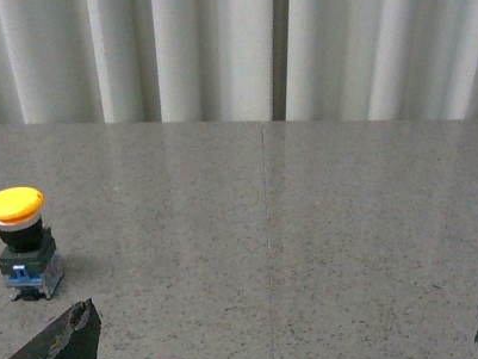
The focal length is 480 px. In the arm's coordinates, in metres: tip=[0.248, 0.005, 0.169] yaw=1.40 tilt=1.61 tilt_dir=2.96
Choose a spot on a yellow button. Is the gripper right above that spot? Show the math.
Yellow button: at (13, 205)
Spot straight below the gripper: below the picture
Error right in the picture ≈ -0.158 m
Error up in the picture ≈ 0.199 m
Picture right, in the arm's axes = (cos(yaw), sin(yaw)) = (cos(1.40), sin(1.40)) = (0.170, 0.985)
Picture up, in the arm's axes = (-sin(yaw), cos(yaw)) = (-0.985, 0.170)
Move = error right · picture right + error up · picture up = -0.158 · (0.170, 0.985) + 0.199 · (-0.985, 0.170) = (-0.223, -0.122) m
Target = tip + move = (0.248, 0.005) + (-0.223, -0.122) = (0.025, -0.117) m
Length of the move = √((-0.223)² + (-0.122)²) = 0.254 m
Lined up (within 0.02 m)? 0.254 ≥ 0.02, so no
